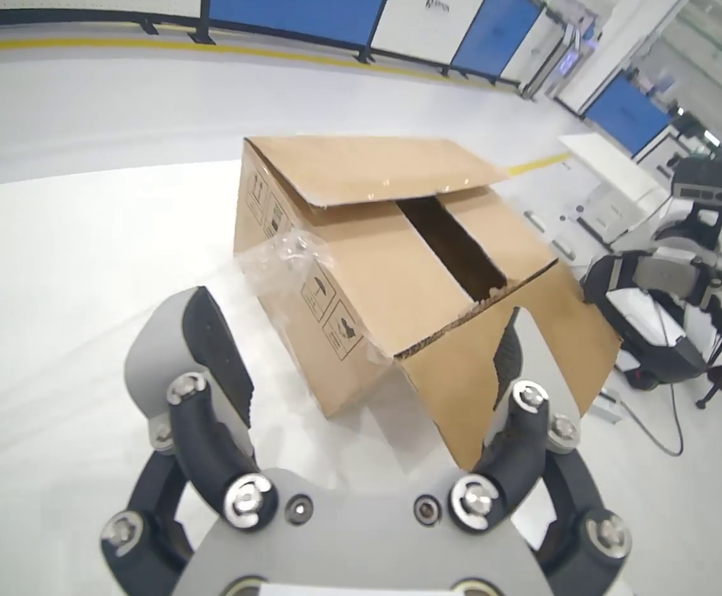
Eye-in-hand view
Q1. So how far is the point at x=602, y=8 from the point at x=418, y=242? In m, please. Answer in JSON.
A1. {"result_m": 7.73}

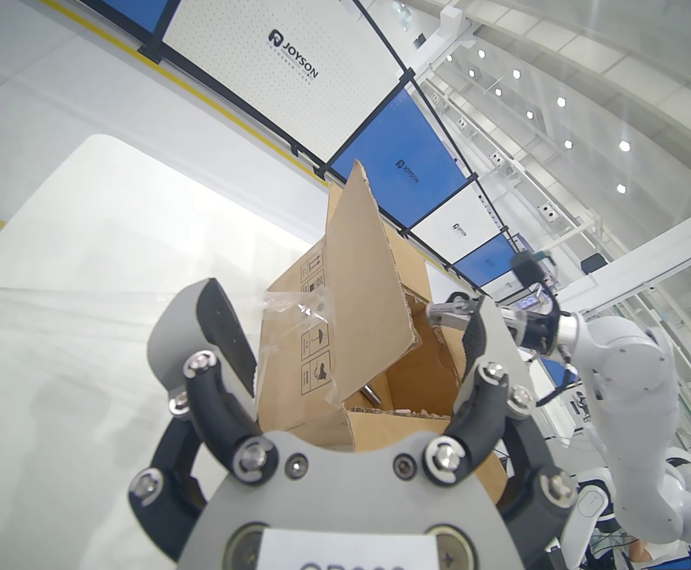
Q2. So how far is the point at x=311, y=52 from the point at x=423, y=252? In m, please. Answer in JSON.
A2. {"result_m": 2.77}

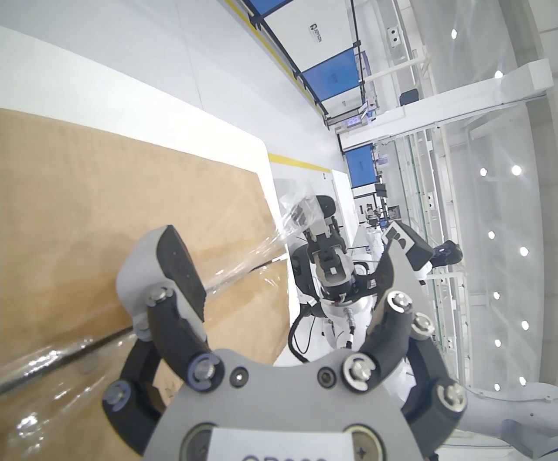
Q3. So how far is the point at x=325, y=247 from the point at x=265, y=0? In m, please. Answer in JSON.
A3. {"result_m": 3.10}

